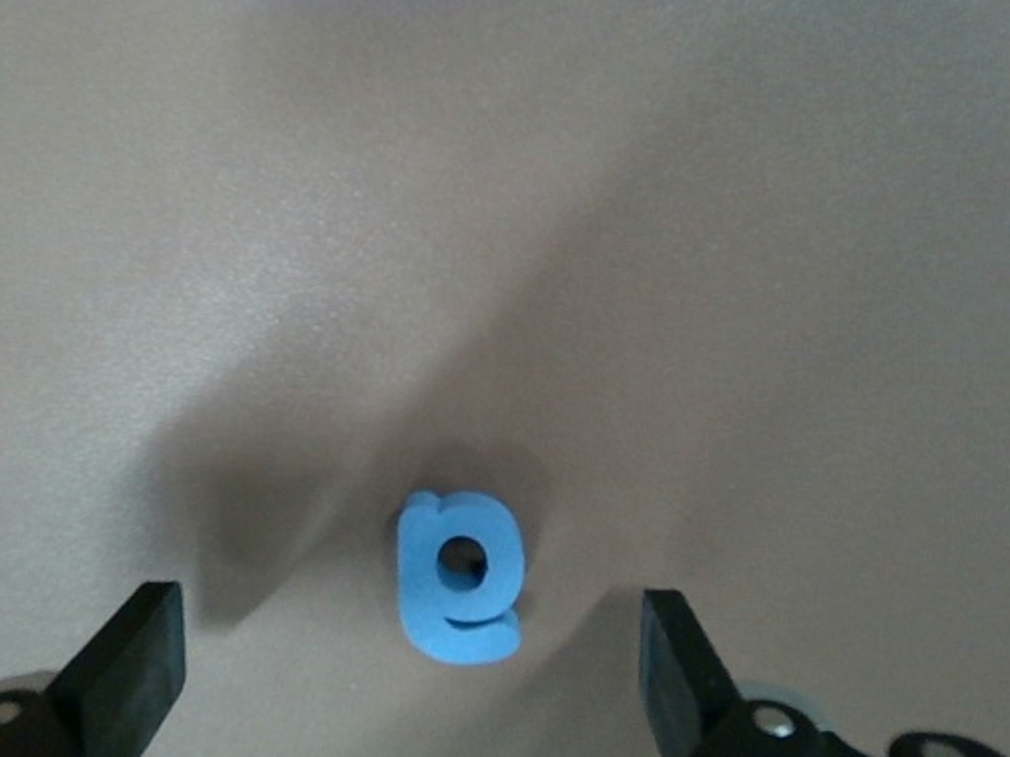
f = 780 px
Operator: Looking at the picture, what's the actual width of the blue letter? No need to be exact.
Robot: roughly 0.02 meters
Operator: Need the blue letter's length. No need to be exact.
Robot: I'd say 0.03 meters.
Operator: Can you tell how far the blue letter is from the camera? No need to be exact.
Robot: 0.15 meters or so.
